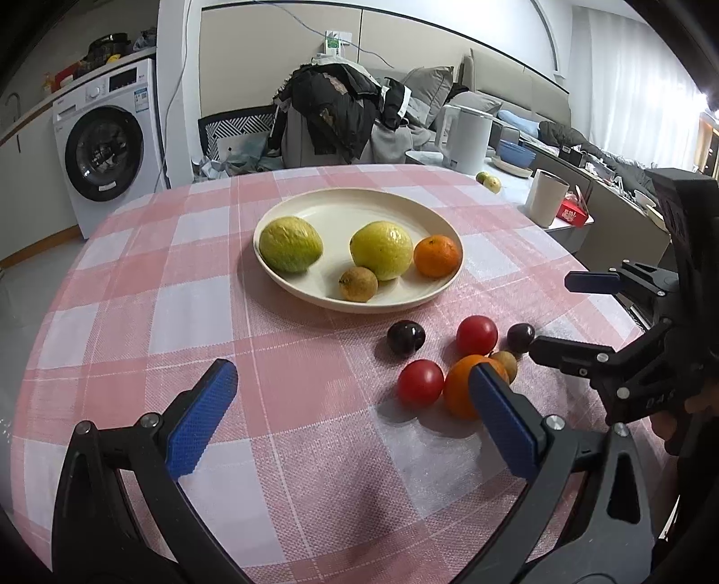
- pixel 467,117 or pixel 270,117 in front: Pixel 467,117
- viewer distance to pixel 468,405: 13.6 centimeters
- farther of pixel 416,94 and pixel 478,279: Pixel 416,94
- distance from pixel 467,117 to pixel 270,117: 155.0 centimeters
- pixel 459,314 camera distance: 22.7 centimeters
